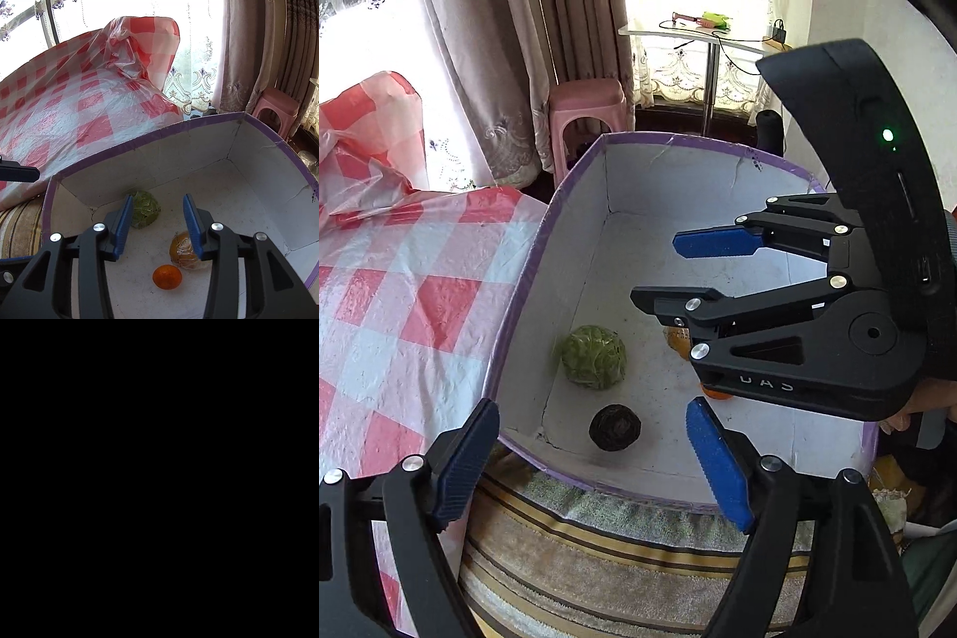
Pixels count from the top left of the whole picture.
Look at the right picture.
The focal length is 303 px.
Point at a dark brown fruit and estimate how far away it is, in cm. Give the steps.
Pixel: (614, 428)
Endpoints: (597, 446), (632, 410)
Size in pixels = sqrt((632 - 597)**2 + (446 - 410)**2) = 50 px
True size ~ 4.1 cm
Depth = focal length * true size / size in pixels = 303 * 4.1 / 50 = 24.8 cm
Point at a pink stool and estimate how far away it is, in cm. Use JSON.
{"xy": [587, 106], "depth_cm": 84.5}
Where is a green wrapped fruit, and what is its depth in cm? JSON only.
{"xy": [593, 357], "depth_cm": 25.4}
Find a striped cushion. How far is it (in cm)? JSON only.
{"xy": [592, 565], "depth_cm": 12.0}
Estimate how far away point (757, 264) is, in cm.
31.4
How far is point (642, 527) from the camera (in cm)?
13.7
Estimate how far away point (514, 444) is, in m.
0.148
